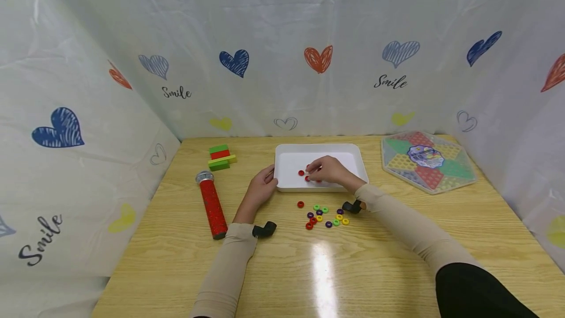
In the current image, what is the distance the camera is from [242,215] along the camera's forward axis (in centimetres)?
49.3

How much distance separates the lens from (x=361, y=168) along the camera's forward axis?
0.62 metres

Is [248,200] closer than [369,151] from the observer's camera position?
Yes

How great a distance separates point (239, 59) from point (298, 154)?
1.110 feet

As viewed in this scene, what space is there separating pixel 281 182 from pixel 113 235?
42.7 centimetres

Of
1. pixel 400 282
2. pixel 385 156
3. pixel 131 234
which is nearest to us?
pixel 400 282

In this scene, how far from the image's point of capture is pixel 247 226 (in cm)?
47.1

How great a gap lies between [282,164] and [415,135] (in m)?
0.50

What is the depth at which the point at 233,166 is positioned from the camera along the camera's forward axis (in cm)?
68.0

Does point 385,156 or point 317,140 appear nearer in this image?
point 385,156

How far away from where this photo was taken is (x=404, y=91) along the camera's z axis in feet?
1.97

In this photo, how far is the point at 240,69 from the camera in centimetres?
53.5

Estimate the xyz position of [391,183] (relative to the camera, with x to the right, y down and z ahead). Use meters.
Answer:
(0.321, 0.080, 0.614)

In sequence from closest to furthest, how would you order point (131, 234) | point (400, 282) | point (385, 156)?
1. point (400, 282)
2. point (131, 234)
3. point (385, 156)

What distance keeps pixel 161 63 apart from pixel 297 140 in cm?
47.6

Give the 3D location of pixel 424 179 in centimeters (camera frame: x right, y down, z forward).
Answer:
(41.5, 6.8, 60.9)

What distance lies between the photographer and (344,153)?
0.66 m

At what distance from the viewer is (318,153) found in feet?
2.19

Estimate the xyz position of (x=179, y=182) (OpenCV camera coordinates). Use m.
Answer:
(-0.331, 0.082, 0.646)

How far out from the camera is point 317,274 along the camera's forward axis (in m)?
0.46

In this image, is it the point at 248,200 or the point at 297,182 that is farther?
the point at 297,182

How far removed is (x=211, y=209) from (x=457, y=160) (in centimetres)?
76.3

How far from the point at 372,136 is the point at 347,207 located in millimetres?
383
